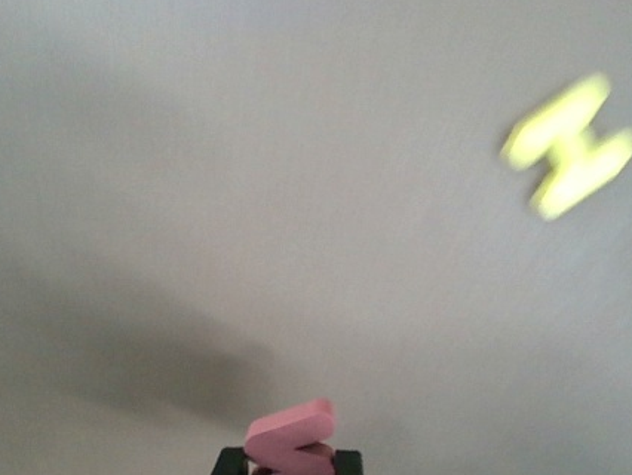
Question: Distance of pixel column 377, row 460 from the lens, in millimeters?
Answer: approximately 204 millimeters

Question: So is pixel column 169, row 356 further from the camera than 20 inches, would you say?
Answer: nope

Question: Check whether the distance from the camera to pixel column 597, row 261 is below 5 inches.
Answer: nope

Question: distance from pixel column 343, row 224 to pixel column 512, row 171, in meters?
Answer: approximately 0.06 meters

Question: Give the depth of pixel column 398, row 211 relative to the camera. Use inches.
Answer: approximately 8 inches

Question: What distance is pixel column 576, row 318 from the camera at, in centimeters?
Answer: approximately 20 centimeters

